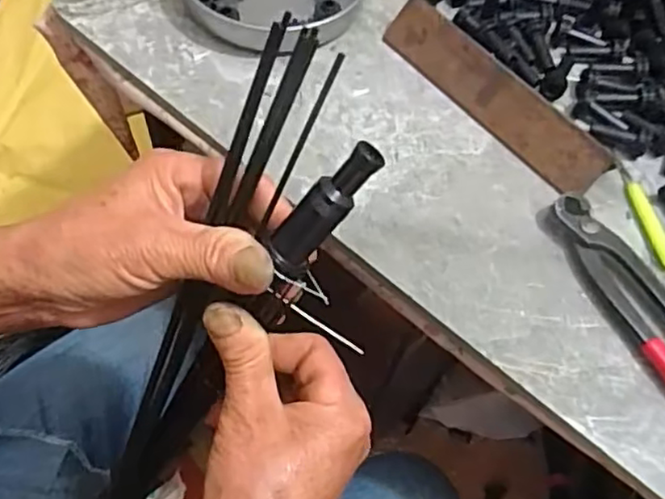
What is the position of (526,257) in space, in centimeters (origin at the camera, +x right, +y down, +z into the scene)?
(12.0, 0.6, 40.4)

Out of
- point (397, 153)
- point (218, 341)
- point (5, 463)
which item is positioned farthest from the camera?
point (5, 463)

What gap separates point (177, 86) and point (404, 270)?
8.08 inches

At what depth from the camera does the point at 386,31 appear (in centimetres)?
48.9

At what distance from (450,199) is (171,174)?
19.9 centimetres

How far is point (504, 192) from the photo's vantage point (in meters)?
0.428

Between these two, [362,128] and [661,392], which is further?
[362,128]

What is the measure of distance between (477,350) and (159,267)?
0.628 feet

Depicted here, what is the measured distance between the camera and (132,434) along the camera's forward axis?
0.549 meters

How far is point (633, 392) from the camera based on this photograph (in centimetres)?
36.4

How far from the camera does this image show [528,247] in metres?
0.408

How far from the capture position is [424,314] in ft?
1.274

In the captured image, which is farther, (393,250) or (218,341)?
(393,250)

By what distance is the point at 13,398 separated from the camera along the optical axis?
0.533 m

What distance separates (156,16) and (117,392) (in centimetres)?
30.8

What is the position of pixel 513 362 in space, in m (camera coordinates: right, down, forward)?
(0.103, 0.065, 0.366)

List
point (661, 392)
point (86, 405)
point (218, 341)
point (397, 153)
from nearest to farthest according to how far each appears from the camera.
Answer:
point (218, 341)
point (661, 392)
point (397, 153)
point (86, 405)

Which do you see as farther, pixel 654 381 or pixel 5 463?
pixel 5 463

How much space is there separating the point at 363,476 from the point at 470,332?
0.210 m

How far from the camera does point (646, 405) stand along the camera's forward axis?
1.182 ft

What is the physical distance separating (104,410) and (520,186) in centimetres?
38.6

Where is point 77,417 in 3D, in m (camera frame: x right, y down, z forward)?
(-0.218, 0.144, 0.539)

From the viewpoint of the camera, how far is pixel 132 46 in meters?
0.472
